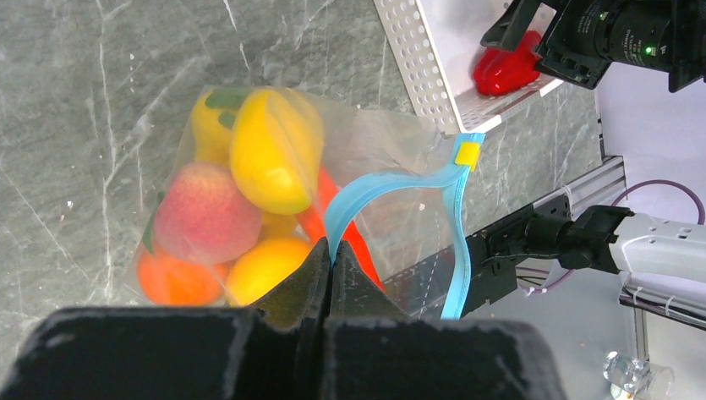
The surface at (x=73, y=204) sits 32 centimeters from the camera.
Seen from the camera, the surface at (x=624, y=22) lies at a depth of 31 centimeters.
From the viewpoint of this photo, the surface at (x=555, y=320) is 67 centimeters away.
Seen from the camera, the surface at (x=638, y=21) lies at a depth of 30 centimeters.
